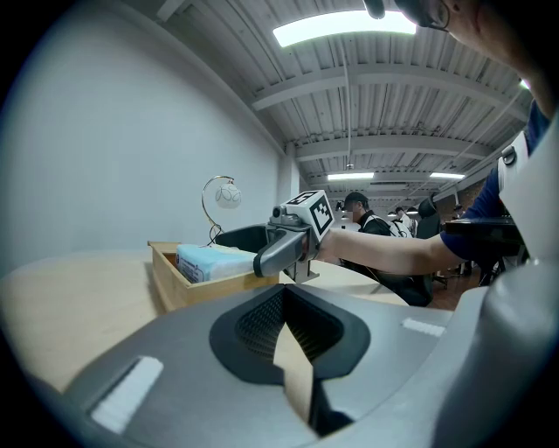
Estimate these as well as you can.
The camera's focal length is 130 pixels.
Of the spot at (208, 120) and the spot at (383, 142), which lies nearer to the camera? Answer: The spot at (208, 120)
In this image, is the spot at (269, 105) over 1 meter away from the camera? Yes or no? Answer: Yes
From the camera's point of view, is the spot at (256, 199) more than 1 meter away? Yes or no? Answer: Yes
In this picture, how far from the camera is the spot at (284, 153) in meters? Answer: Approx. 2.71 meters
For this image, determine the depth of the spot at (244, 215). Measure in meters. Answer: Approx. 1.82 meters
